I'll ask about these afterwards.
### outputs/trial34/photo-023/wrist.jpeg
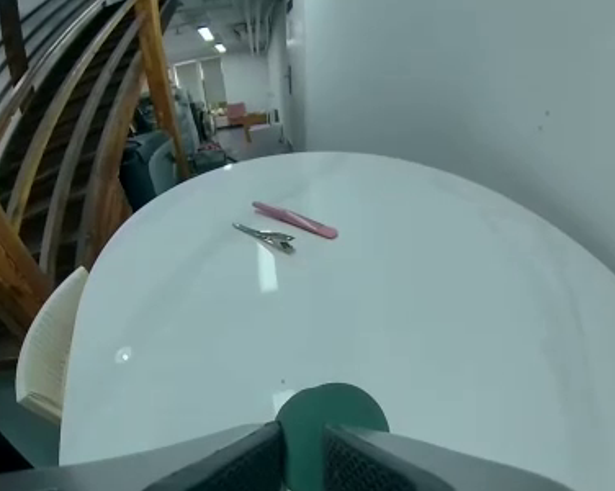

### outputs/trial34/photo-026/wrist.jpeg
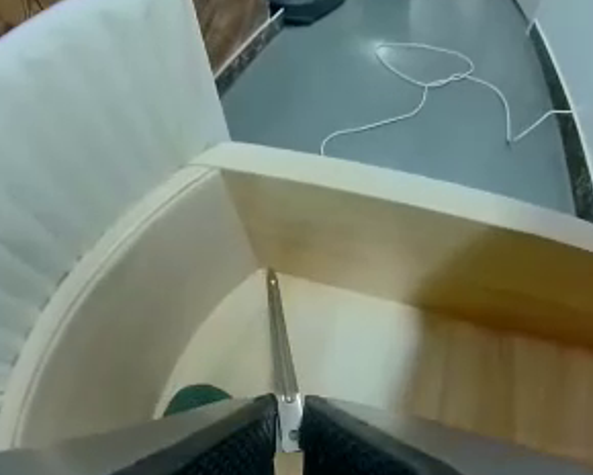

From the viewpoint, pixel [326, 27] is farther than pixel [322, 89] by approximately 10 inches.
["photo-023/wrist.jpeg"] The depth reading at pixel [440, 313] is 6 inches.
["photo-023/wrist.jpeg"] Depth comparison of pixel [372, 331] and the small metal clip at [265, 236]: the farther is the small metal clip at [265, 236].
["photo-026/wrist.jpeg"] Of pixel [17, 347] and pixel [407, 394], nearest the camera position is pixel [17, 347].
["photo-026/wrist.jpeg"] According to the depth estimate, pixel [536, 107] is 42 inches from the camera.
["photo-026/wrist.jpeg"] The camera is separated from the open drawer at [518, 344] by 7 inches.
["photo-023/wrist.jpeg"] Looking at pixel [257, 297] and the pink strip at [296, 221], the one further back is the pink strip at [296, 221].
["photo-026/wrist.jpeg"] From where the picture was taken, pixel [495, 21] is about 60 inches away.
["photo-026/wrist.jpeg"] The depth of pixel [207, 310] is 7 inches.
